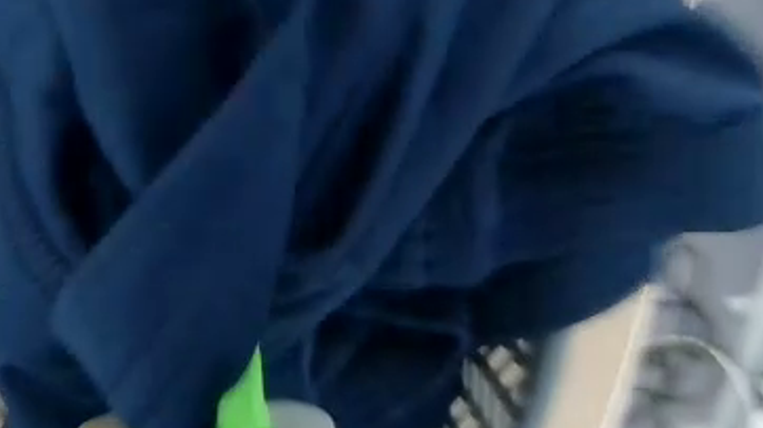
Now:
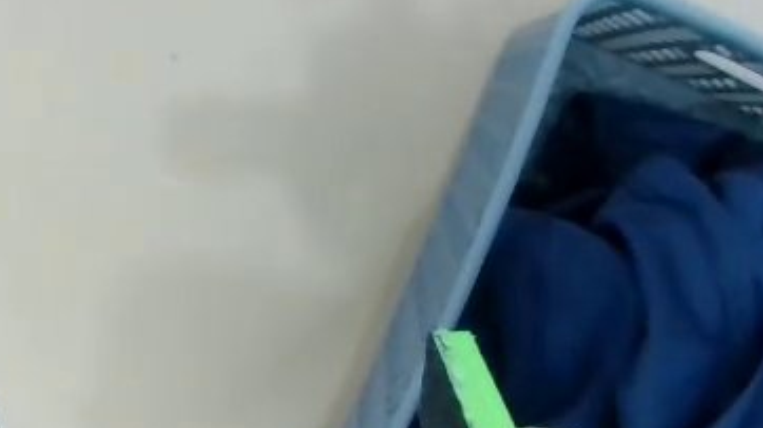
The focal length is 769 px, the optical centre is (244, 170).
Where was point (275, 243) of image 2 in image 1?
out of view
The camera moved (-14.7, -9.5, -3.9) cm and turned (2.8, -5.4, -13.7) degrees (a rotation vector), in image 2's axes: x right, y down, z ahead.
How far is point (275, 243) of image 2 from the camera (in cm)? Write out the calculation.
Same point in image 1: out of view, so can't triangulate
Depth: about 38.2 cm
